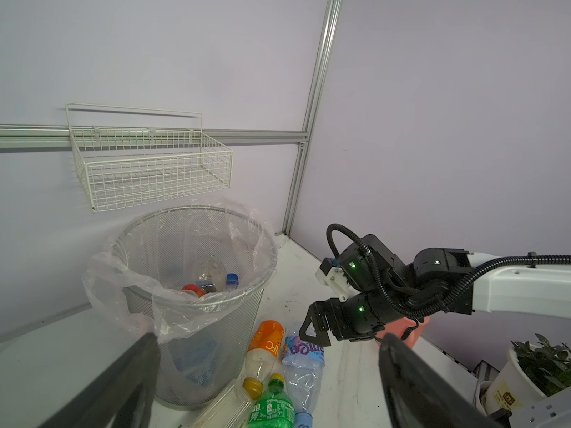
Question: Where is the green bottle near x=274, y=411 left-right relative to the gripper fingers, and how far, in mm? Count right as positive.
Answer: 8

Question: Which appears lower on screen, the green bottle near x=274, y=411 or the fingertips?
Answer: the green bottle near x=274, y=411

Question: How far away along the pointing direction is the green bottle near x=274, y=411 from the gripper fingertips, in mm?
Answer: 173

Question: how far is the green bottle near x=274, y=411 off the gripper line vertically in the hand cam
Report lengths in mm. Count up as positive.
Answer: -404

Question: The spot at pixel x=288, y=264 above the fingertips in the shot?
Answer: yes

